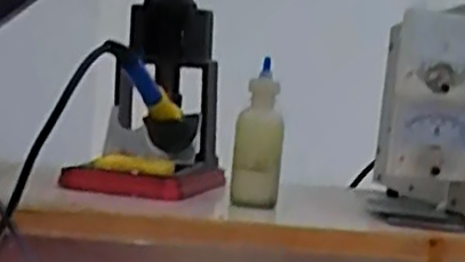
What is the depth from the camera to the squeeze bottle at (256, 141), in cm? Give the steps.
Edges: (266, 56), (253, 208)
Real size across the line of sight ≈ 11.3 cm
Size in pixels = √((266 - 253)² + (208 - 56)²) = 153 px
Focal length ≈ 770 px
Depth = focal length × real size / size in pixels = 770 × 11.3 / 153 = 56.9 cm
